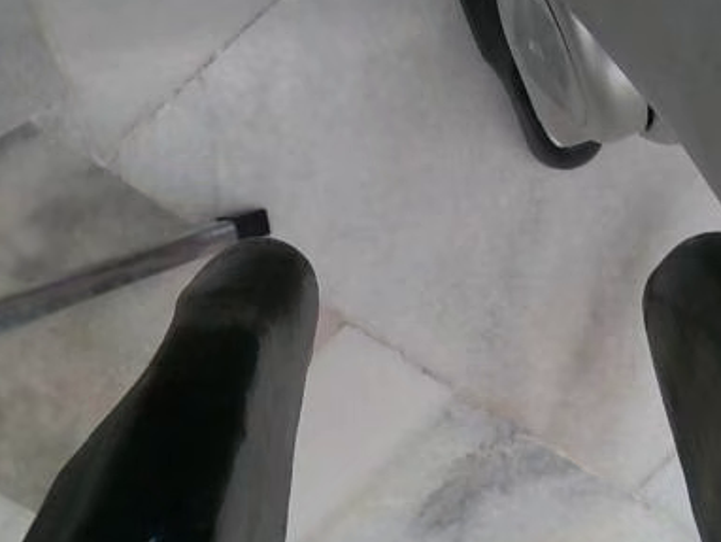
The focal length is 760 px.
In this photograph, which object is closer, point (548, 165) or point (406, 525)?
point (548, 165)

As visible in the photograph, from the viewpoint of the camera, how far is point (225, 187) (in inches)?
22.84

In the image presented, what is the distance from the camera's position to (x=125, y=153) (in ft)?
1.893

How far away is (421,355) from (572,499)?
18.4cm

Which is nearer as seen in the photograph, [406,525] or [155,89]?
[155,89]

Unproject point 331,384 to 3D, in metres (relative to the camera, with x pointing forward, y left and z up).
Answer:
(0.620, 0.020, -0.091)

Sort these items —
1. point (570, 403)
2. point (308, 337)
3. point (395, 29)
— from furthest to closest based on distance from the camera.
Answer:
1. point (570, 403)
2. point (395, 29)
3. point (308, 337)

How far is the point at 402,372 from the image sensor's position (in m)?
0.613

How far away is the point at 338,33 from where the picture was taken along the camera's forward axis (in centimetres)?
54.2

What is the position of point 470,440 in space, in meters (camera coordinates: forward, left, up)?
(0.627, -0.093, -0.140)

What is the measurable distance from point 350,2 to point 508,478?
39.8 centimetres

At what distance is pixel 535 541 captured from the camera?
65.3cm

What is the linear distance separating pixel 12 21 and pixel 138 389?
56.2 cm

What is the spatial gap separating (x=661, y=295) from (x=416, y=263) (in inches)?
19.25

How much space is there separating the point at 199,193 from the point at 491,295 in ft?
0.771

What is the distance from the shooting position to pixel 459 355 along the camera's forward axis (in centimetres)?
60.5

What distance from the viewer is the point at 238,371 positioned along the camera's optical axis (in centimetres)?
7.5

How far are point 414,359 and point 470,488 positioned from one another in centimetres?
12.6

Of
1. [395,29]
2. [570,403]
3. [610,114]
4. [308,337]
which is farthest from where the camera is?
[570,403]

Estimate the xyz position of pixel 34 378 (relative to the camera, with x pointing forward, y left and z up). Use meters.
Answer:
(0.632, 0.255, -0.085)

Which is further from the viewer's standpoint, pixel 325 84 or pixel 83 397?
pixel 83 397

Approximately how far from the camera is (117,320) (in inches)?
24.13

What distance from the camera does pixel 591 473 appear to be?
2.064 ft
